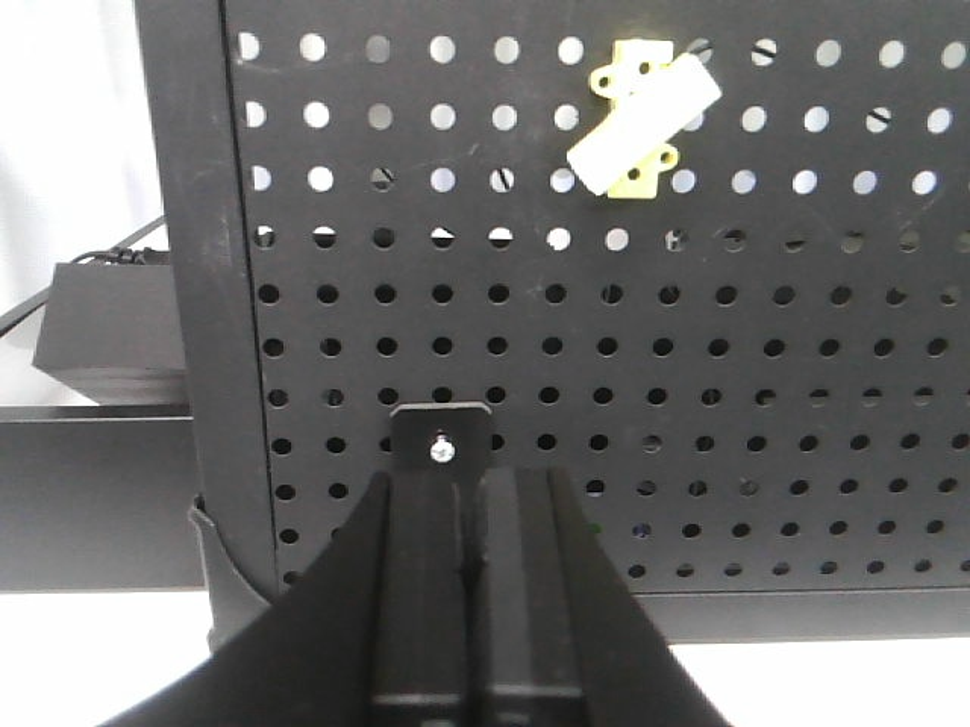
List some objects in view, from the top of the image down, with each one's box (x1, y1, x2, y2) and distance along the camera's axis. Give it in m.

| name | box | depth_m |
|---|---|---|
| black perforated metal panel | [224, 0, 970, 594] | 0.214 |
| black box | [33, 264, 188, 404] | 0.258 |
| black metal bracket | [109, 404, 726, 727] | 0.082 |

